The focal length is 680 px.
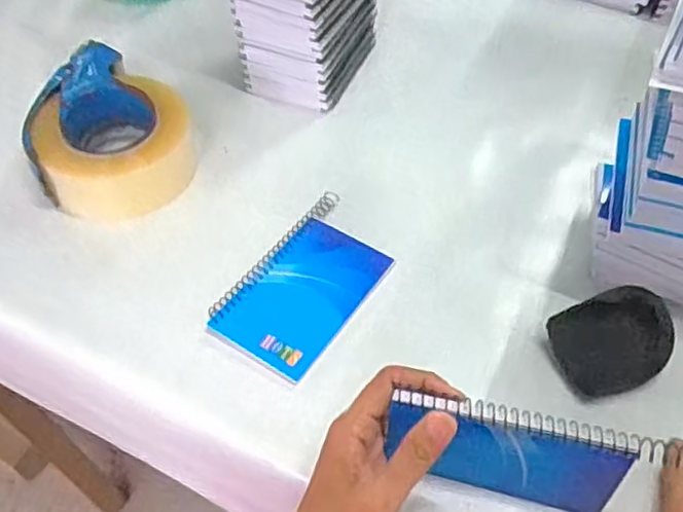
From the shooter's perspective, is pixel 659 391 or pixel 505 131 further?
pixel 505 131

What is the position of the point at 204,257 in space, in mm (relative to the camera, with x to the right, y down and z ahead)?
(-105, 1, 521)

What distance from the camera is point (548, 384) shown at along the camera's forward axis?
18.32 inches

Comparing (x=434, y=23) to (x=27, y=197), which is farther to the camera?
(x=434, y=23)

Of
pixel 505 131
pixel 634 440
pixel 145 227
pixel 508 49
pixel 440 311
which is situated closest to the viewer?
pixel 634 440

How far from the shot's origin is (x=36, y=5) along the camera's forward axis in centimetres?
73.8

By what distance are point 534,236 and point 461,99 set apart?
179mm

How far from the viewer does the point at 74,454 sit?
1135mm

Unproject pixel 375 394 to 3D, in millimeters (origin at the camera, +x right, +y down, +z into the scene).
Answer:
(19, 78, 383)

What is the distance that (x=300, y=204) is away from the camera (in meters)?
0.559

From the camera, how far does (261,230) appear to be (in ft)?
1.768

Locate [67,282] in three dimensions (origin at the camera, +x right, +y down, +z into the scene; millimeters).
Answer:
(-210, 20, 519)

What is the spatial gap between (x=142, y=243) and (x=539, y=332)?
31.3cm

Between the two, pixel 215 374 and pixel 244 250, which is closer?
pixel 215 374

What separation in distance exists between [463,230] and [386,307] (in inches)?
3.99

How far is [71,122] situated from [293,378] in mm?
290

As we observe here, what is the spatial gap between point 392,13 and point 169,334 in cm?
44.4

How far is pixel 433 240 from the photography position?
1.780 feet

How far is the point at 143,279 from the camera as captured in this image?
0.517 meters

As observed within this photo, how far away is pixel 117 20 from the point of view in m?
0.721

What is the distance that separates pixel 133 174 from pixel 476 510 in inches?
14.29

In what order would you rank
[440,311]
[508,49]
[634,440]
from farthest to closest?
[508,49] > [440,311] > [634,440]

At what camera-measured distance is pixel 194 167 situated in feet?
1.923
